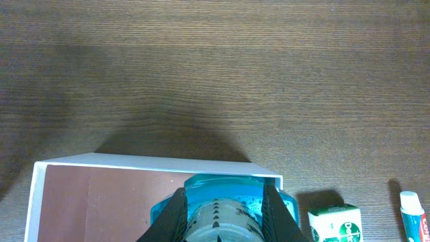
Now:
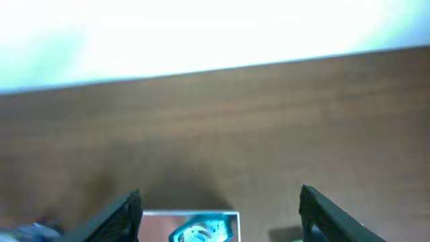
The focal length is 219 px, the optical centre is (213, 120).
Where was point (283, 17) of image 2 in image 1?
out of view
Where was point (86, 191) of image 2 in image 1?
[23, 119]
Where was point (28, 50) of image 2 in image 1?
out of view
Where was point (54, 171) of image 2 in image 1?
out of view
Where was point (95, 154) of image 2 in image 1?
[36, 62]
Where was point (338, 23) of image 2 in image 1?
out of view
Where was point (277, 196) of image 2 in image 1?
[311, 151]
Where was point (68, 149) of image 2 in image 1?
out of view
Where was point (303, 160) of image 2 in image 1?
[351, 106]
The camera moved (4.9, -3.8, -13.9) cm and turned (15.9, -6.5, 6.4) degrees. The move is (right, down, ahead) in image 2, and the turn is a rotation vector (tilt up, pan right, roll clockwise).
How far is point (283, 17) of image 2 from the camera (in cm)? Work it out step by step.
In image 1: out of view, so can't triangulate
Estimated depth ≈ 37.6 cm
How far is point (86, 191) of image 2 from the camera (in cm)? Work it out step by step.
In image 1: (23, 119)
Lens distortion: small
Corrected for the turn = (23, 119) rotated by (-15.9, 6.5, -6.4) degrees = (59, 198)
Parallax in x = 59 - 86 = -27 px
Pixels from centre = 59 - 213 = -154 px
Depth = (focal length × move right - pixels from centre × move ahead) / parallax = (219 × 4.9 - (-154) × (-13.9)) / (-27) = (1073.1 - 2140.6) / (-27) = -1067.5 / (-27) = 39.5 cm
